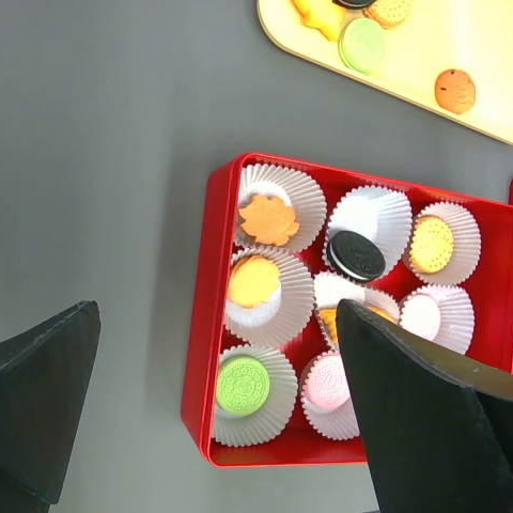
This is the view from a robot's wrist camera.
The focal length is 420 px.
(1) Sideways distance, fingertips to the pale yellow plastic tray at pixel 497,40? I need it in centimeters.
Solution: 26.5 centimetres to the right, approximately.
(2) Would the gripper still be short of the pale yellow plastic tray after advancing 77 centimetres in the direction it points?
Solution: no
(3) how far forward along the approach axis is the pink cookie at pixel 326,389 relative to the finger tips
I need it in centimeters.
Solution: Approximately 5.3 centimetres.
